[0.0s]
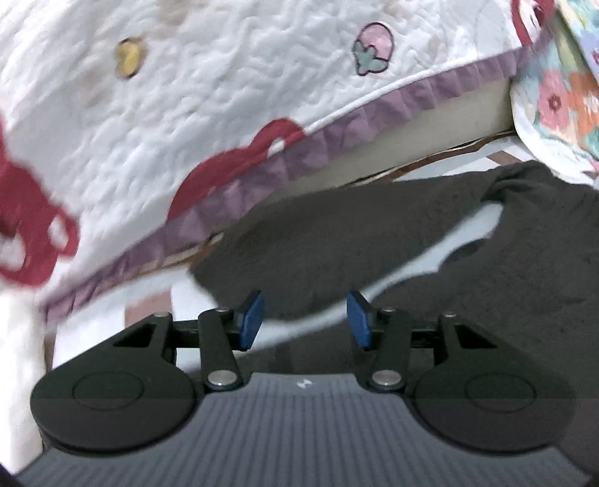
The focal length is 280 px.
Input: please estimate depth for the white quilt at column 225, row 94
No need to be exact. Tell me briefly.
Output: Depth: 26 cm.
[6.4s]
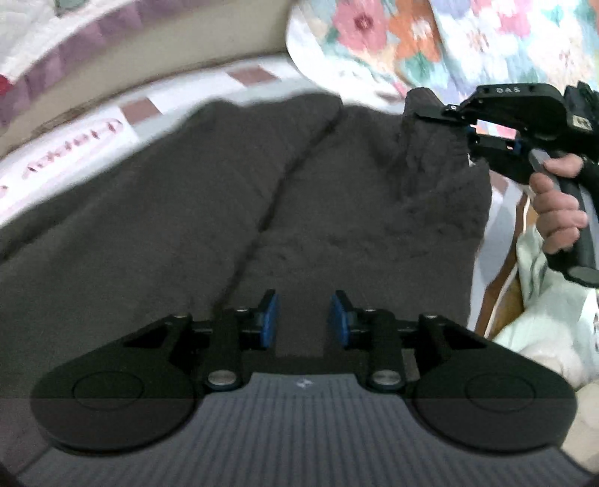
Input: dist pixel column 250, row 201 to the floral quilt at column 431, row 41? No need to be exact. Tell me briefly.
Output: ~52 cm
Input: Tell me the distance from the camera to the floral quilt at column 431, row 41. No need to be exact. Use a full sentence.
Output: The camera is 43 cm from the floral quilt at column 431, row 41.
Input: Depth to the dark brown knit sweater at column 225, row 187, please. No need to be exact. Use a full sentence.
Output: The dark brown knit sweater at column 225, row 187 sits about 23 cm away.
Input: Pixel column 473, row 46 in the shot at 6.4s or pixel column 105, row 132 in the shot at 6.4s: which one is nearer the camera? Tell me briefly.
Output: That's pixel column 105, row 132 in the shot at 6.4s.
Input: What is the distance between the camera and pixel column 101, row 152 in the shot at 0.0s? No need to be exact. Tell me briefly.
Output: Around 24 cm.
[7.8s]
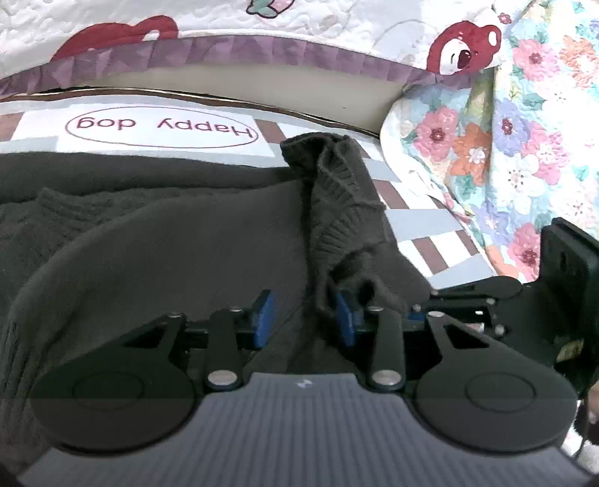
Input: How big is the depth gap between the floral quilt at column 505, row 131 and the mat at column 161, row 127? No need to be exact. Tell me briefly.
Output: by 26 cm
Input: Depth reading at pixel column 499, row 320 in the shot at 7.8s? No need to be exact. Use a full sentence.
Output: The camera is 14 cm from pixel column 499, row 320 in the shot at 7.8s.
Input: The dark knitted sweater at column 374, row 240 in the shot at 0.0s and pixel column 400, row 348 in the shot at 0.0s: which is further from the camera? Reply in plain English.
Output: The dark knitted sweater at column 374, row 240 in the shot at 0.0s.
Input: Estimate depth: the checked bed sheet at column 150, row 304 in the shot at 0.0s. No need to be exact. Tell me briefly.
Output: Depth: 28 cm.
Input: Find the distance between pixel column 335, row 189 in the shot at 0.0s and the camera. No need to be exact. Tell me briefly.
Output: 34 cm.
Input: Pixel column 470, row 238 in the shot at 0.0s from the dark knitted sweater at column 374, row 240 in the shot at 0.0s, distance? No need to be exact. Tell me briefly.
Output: approx 12 cm
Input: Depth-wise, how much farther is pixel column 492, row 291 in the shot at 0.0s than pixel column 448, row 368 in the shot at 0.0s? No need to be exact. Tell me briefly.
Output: Around 15 cm deeper.
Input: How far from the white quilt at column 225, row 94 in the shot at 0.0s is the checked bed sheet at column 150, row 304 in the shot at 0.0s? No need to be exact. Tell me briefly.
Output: It comes to 24 cm.
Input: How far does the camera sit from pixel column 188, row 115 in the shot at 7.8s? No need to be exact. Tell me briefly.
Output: The depth is 34 cm.
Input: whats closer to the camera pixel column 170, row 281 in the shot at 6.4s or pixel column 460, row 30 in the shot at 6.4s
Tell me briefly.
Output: It's pixel column 170, row 281 in the shot at 6.4s.
